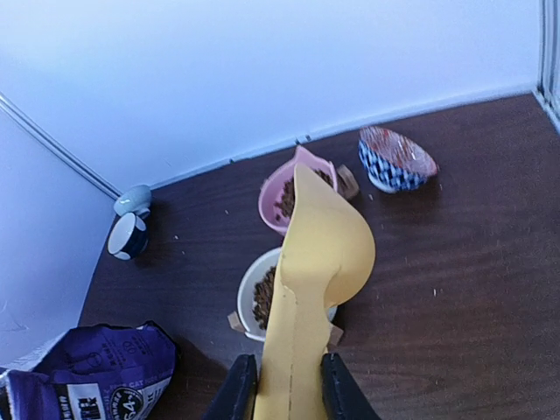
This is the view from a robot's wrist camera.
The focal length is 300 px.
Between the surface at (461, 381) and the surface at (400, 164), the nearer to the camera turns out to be the surface at (461, 381).
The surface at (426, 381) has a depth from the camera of 26.1 centimetres.
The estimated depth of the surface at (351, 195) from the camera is 44.6 centimetres.
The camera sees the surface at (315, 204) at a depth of 14.2 centimetres.
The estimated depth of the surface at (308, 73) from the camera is 48.4 centimetres.
